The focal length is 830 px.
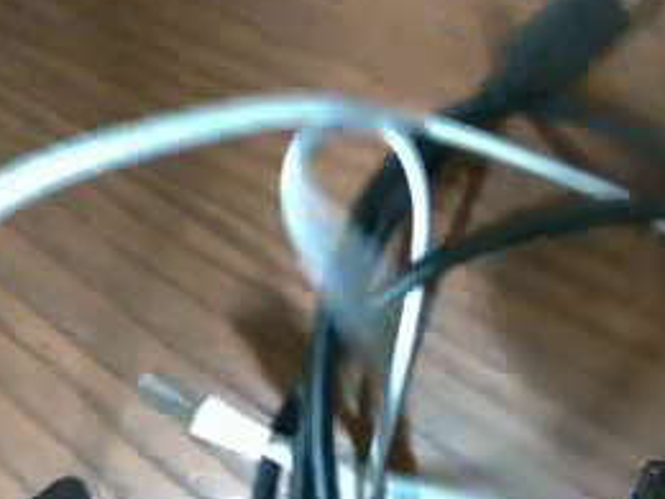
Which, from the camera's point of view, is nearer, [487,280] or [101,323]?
[487,280]

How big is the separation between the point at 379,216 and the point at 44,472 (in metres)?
0.097

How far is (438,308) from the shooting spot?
157 mm

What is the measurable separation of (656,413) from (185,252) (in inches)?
3.87

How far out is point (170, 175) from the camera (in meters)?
0.181

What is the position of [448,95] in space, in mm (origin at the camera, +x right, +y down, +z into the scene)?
(22, -29, 160)

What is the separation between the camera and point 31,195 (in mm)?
194

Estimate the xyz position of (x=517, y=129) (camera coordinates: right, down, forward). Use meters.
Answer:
(0.035, -0.022, 0.155)

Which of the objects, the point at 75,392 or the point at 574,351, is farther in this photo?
the point at 75,392

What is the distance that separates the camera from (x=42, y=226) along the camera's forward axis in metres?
0.192

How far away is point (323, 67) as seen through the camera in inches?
6.69

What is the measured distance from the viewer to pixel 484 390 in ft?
0.501

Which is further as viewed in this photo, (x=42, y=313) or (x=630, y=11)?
(x=42, y=313)

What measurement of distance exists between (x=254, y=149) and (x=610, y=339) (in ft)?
0.262

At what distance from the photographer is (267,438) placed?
0.540 feet

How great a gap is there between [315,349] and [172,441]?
42 millimetres

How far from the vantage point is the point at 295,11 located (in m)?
0.173

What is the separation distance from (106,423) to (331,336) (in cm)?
5.9

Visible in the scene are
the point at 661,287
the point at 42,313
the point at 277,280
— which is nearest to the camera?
the point at 661,287

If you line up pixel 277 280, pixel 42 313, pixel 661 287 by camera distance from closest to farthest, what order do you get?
pixel 661 287
pixel 277 280
pixel 42 313

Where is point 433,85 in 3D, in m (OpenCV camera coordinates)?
(0.020, -0.032, 0.161)

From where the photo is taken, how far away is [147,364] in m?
0.179
